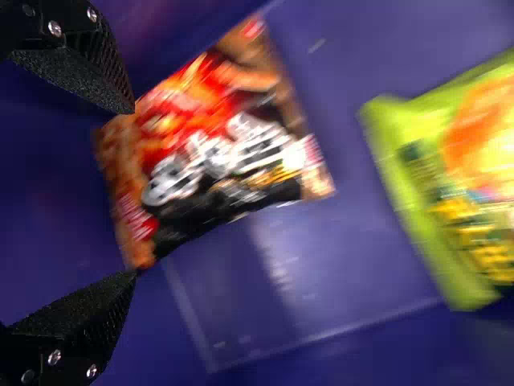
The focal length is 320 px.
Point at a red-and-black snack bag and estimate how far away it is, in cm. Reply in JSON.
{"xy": [218, 145], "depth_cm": 26.8}
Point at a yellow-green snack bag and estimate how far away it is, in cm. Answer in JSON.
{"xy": [471, 185], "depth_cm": 21.9}
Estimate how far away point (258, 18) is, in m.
0.30
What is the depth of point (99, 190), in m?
0.32
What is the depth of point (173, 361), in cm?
30.3
